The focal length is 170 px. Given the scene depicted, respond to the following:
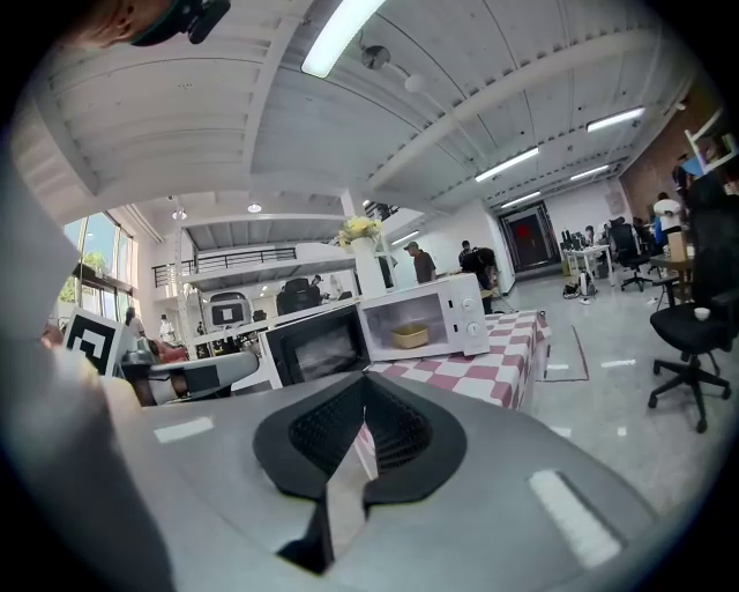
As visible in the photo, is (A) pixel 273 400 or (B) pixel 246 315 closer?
(A) pixel 273 400

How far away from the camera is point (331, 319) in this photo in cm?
53.1

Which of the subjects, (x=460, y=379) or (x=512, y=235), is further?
(x=512, y=235)

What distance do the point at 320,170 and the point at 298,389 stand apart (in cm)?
288.2

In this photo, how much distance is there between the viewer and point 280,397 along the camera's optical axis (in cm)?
7.1

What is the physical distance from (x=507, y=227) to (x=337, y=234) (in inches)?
226.56

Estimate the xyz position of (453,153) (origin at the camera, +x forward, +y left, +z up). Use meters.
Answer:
(2.263, -1.415, 2.254)

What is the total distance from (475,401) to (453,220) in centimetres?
525.9

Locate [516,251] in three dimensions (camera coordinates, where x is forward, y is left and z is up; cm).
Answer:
(460.2, -488.2, 126.0)

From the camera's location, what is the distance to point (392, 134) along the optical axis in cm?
181.1

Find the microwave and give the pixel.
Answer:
(430, 322)

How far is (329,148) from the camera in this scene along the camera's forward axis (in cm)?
185.1

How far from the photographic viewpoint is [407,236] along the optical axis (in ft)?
17.181

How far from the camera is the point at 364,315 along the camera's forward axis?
0.649 meters

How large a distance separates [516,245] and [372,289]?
6408 mm

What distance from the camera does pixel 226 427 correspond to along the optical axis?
4.4 cm

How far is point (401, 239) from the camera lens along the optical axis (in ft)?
17.228

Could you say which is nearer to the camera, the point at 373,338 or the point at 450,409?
the point at 450,409
